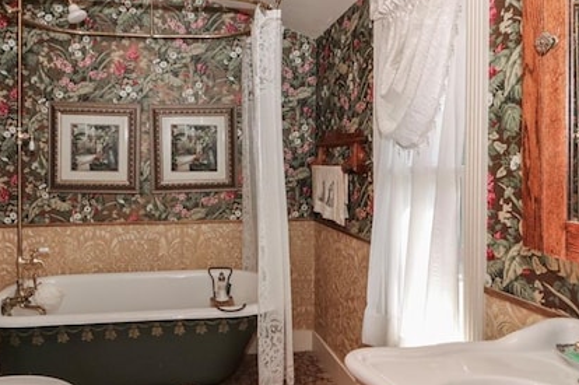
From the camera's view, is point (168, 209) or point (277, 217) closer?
point (277, 217)

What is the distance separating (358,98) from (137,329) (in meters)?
1.70

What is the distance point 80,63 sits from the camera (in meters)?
2.81

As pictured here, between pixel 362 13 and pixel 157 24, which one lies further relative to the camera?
pixel 157 24

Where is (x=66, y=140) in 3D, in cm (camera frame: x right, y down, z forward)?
(-152, -35, 279)

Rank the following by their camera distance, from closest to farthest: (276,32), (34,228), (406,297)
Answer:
(406,297), (276,32), (34,228)

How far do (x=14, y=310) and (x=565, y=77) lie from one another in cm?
276

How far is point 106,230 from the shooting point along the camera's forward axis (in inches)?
114

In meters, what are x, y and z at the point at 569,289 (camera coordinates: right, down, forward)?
(0.74, 0.25, 1.26)

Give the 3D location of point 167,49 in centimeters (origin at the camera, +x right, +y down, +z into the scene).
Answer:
(-86, -100, 295)

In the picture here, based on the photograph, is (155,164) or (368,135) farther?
(155,164)

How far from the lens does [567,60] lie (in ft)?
3.76

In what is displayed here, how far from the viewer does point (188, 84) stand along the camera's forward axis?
9.84ft

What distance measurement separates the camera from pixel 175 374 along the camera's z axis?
7.38ft

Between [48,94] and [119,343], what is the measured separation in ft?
5.69

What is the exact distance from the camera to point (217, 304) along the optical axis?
2.71 metres

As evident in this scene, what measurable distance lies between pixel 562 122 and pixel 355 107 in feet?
4.62

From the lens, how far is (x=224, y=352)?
7.61ft

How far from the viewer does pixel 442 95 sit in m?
1.70

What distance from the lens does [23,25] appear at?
104 inches

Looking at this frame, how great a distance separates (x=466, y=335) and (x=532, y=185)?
1.99ft

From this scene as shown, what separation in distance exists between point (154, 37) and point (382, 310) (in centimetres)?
225

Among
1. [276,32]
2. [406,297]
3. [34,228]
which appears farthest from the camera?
[34,228]
